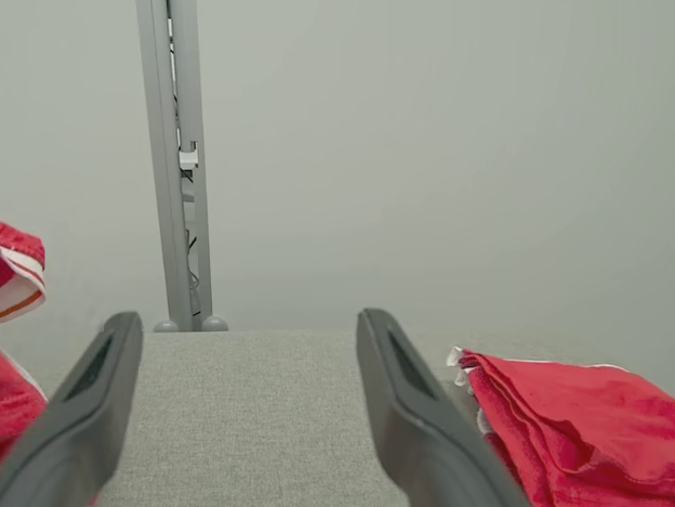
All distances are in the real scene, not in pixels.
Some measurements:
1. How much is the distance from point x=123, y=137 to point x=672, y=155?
28.8 inches
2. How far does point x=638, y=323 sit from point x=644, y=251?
4.6 inches
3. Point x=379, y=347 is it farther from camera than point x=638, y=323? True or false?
false
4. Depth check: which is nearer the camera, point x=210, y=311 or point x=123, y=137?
point x=123, y=137
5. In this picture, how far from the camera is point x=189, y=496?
11.2 inches
